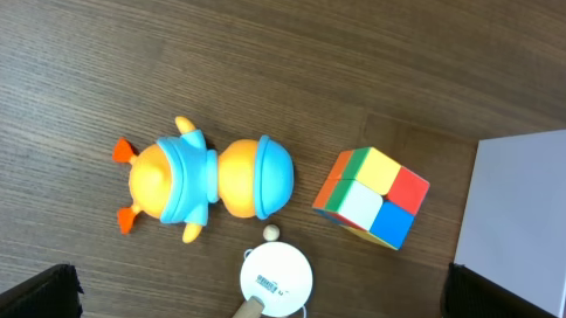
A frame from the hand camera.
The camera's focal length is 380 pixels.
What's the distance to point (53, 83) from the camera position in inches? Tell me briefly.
The picture puts point (53, 83) at a depth of 9.8 in.

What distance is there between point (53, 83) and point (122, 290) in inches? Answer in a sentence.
Measured point to point, point (53, 83) and point (122, 290) are 5.8 in apart.

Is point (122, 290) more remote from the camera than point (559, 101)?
No

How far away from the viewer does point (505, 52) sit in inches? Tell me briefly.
The camera is separated from point (505, 52) by 13.5 in.

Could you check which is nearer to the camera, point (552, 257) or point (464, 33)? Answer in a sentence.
Measured from the camera, the closer of point (552, 257) and point (464, 33) is point (552, 257).

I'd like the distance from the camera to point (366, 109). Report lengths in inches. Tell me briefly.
Point (366, 109) appears at a camera distance of 12.0 in.

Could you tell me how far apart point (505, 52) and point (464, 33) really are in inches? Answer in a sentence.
The real-world distance between point (505, 52) and point (464, 33) is approximately 1.7 in.

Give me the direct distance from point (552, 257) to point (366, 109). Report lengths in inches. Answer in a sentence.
Point (366, 109) lies at a distance from point (552, 257) of about 6.1 in.

